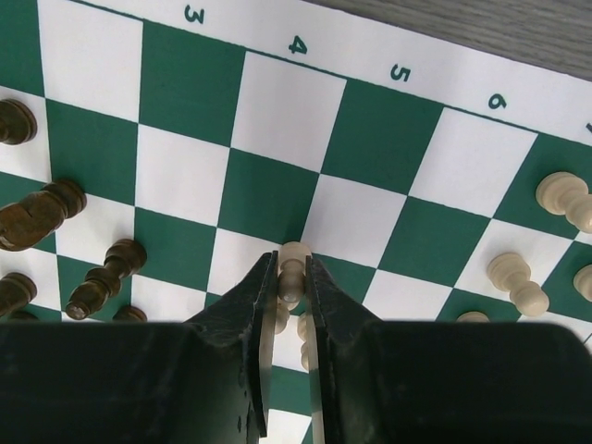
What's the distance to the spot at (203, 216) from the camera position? 157 mm
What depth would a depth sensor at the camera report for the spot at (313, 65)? 127 mm
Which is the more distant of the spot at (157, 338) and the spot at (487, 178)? the spot at (487, 178)
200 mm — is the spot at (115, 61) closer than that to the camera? yes
